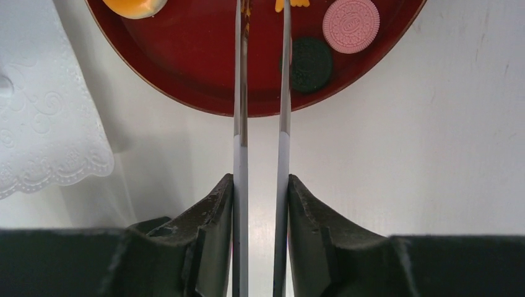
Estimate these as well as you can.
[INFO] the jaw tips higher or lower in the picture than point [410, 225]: Higher
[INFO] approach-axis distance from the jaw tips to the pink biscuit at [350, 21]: 5.3 inches
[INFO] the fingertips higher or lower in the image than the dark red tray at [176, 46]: Lower
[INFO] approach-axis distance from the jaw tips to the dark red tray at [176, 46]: 6.1 inches
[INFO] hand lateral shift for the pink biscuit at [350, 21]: Right: 2.8 inches
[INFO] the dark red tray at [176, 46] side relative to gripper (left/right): Left
